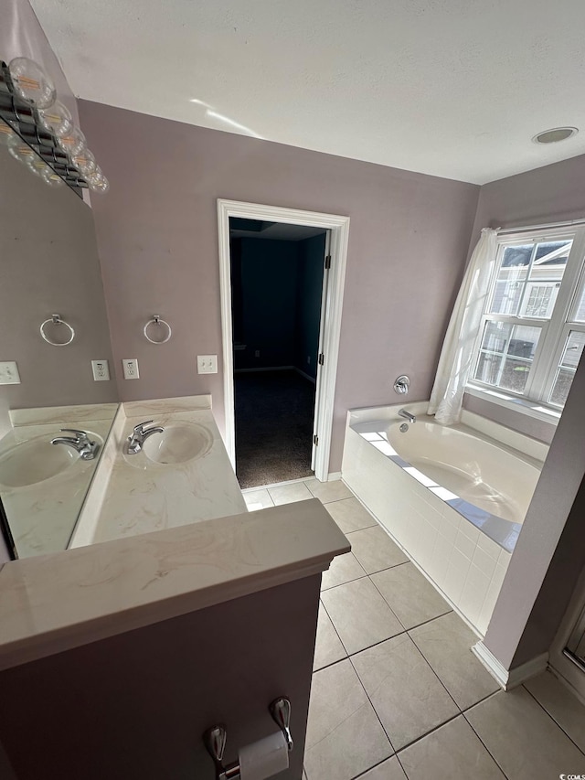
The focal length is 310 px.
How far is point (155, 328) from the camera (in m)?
1.813
